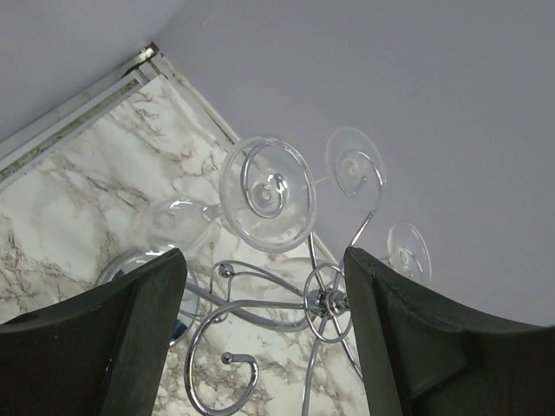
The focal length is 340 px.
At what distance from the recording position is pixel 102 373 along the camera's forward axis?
3.10 inches

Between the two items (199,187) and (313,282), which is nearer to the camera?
(313,282)

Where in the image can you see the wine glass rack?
(325,302)

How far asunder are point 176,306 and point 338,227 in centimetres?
59.7

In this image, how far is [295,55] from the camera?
1.578 ft

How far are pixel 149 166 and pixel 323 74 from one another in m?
0.289

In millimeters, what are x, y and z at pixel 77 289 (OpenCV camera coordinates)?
(-250, 95, 415)

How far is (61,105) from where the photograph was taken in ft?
1.486

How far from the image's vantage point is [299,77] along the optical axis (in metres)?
0.503

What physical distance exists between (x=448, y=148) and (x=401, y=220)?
0.174 metres

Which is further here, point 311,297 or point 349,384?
point 349,384

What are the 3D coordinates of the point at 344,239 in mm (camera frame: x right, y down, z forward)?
(137, 58, 727)

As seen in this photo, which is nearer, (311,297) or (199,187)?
(311,297)

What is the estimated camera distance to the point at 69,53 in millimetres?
345

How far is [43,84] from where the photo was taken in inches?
14.22

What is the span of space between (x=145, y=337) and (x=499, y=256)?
0.628 metres

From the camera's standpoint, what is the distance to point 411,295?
9.1 cm

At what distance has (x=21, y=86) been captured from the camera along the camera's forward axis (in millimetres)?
326
